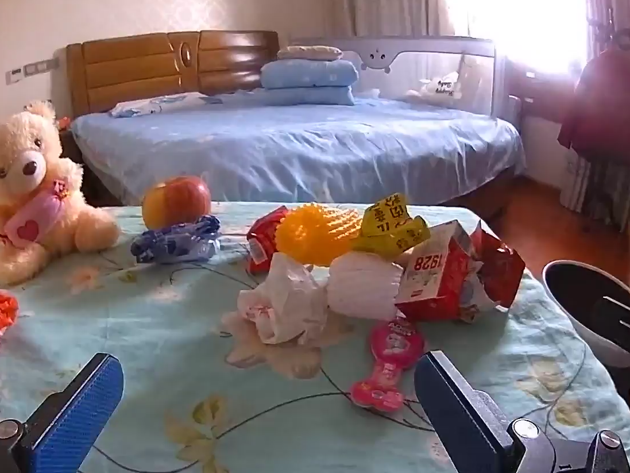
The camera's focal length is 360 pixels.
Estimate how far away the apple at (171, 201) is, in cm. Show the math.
Real span ≈ 8.8 cm
Edge pixels: (141, 208), (209, 193)
Span in the image = √((209 − 141)² + (208 − 193)²) = 70 px
Depth = focal length × real span ÷ span in the image = 360 × 8.8 ÷ 70 = 45.3 cm
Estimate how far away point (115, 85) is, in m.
2.068
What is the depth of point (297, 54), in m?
1.721
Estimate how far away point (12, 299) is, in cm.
28.5
